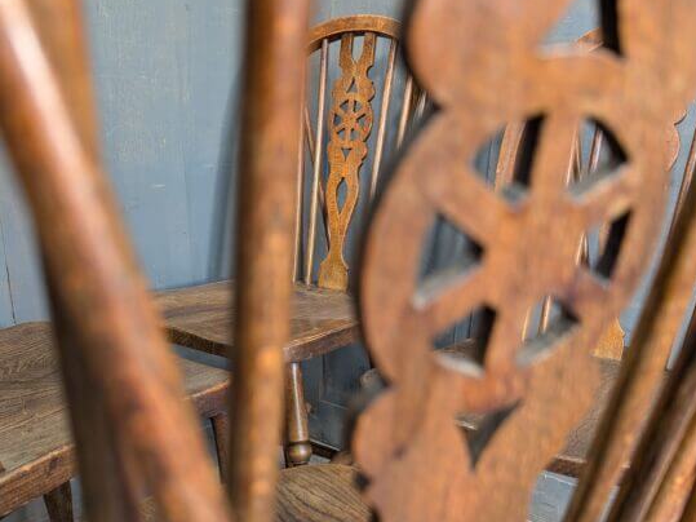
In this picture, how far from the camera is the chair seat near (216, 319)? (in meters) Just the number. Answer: 1.542
